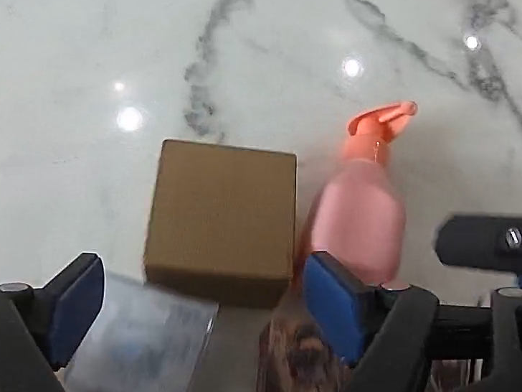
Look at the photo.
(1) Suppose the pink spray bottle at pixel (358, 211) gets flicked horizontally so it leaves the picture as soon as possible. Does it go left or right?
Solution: right
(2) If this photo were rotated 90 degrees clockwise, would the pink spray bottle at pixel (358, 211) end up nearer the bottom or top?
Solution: bottom
